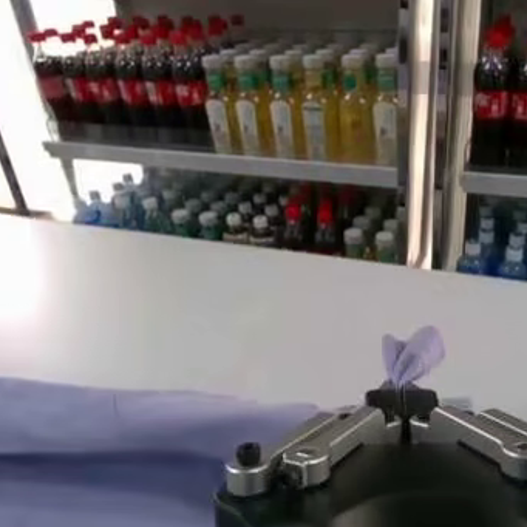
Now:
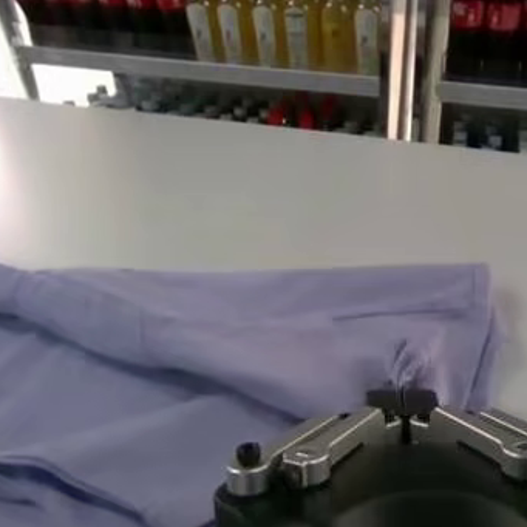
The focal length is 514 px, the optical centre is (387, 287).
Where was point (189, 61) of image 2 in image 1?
[210, 153]
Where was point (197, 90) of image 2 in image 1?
[218, 177]
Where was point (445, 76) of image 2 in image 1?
[469, 166]
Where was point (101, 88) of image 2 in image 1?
[127, 177]
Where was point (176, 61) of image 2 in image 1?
[199, 154]
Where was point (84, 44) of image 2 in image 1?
[108, 138]
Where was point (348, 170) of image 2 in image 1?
[348, 314]
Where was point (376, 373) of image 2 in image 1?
out of view
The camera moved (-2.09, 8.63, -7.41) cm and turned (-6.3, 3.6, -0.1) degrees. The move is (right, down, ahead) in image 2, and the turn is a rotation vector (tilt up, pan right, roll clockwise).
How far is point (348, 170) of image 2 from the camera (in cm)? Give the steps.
Match in image 1: (348, 314)
Lens distortion: small
Corrected for the turn = (348, 314) rotated by (6.3, -3.6, 0.1) degrees = (315, 257)
Parallax in y = 257 − 170 = 87 px
Pixels from centre = 257 − 287 = -30 px
Depth = (focal length × move down − pixels from centre × move ahead) ÷ parallax = (514 × 8.63 − (-30) × (-7.41)) ÷ 87 = (4435.82 − 222.3) ÷ 87 = 4213.52 ÷ 87 = 48.4 cm
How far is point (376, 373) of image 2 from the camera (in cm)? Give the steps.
Match in image 1: out of view, so can't triangulate
Depth ≈ 27.6 cm
